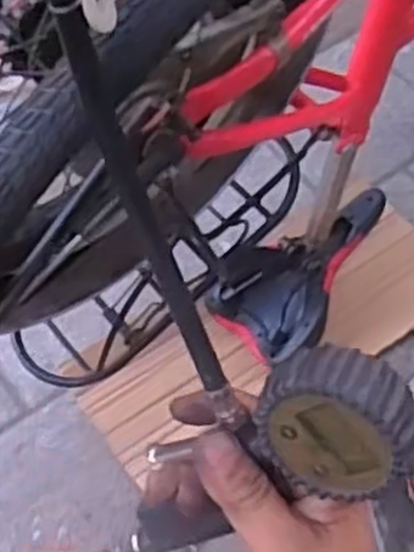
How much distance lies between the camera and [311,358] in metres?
0.380

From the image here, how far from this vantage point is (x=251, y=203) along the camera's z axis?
2.478 ft

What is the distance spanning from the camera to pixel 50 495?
0.982 metres

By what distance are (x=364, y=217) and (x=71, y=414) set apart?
435mm

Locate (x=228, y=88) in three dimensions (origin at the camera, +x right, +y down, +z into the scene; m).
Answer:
(0.013, -0.115, 0.532)

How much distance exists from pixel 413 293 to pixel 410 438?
73.7 centimetres

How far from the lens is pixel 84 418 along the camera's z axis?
1.023m

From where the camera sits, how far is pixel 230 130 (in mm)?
716

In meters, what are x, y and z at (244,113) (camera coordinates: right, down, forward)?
(0.031, -0.136, 0.727)

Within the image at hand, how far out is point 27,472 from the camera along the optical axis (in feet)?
3.289

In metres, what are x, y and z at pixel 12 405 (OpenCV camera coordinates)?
(-0.240, 0.161, 1.058)

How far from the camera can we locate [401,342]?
1.064 m

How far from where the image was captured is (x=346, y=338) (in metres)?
1.076

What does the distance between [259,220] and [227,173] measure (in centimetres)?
5.3

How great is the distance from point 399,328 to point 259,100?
1.466ft

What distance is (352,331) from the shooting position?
1.077 m
